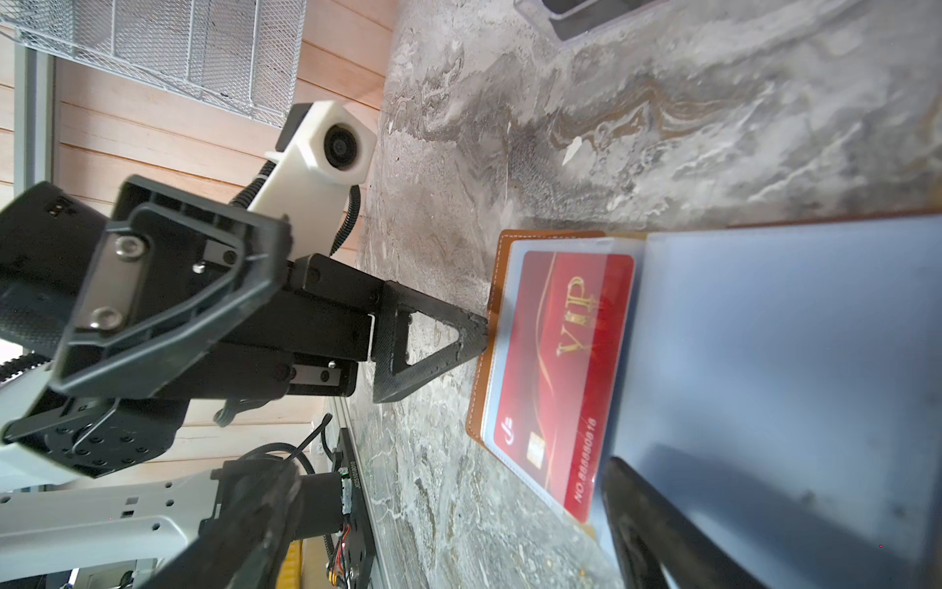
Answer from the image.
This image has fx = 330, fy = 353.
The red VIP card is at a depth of one hundred twenty-four millimetres.
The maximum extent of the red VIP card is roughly eighty-six millimetres.
